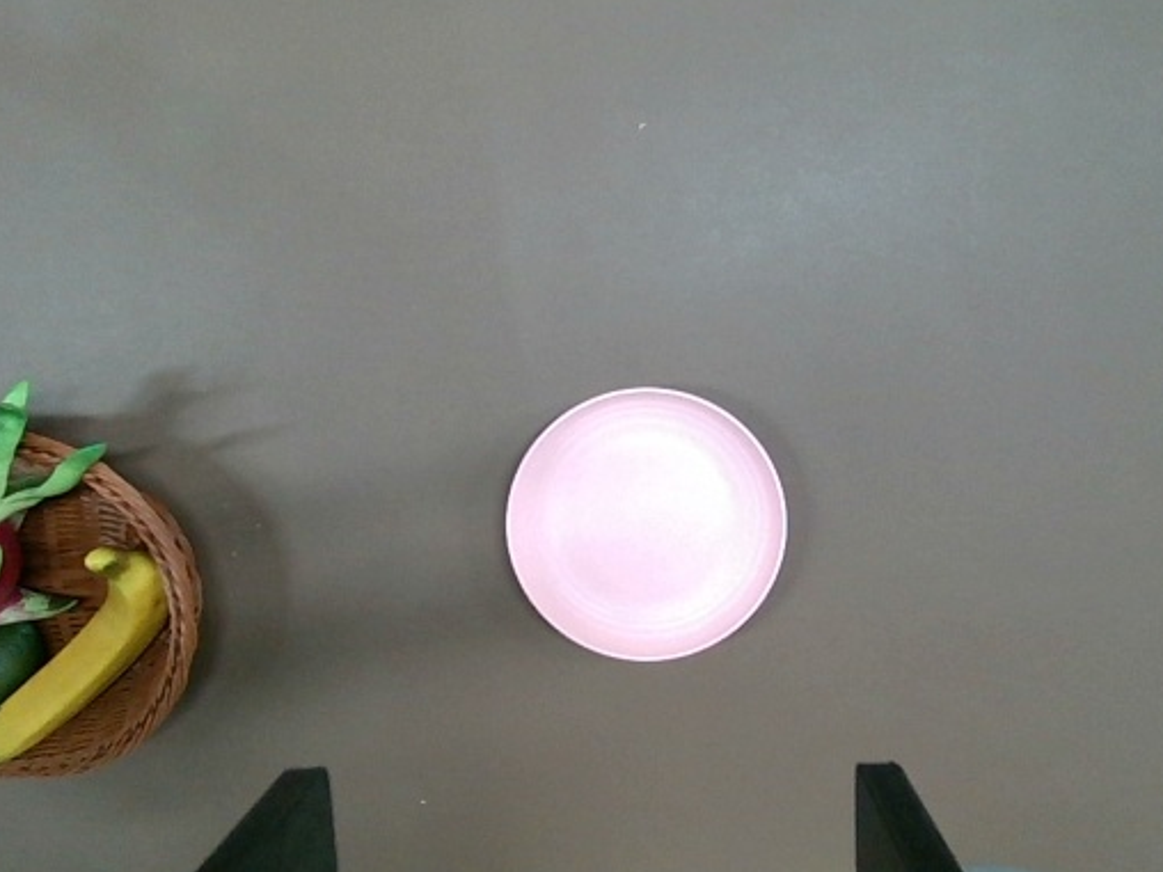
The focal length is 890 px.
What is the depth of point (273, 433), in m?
0.638
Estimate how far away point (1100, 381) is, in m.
0.629
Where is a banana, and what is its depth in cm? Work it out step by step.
Position in the image: (131, 614)
Endpoints: (29, 746), (146, 555)
Size in the image = sqrt((146 - 29)**2 + (746 - 555)**2) = 224 px
Actual size ~ 15.7 cm
Depth = focal length * actual size / size in the image = 890 * 15.7 / 224 = 62.4 cm
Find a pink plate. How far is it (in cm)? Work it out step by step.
Position in the image: (644, 511)
Endpoints: (522, 586), (770, 462)
Size in the image = sqrt((770 - 522)**2 + (586 - 462)**2) = 277 px
Actual size ~ 19.7 cm
Depth = focal length * actual size / size in the image = 890 * 19.7 / 277 = 63.3 cm
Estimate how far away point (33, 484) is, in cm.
57.7
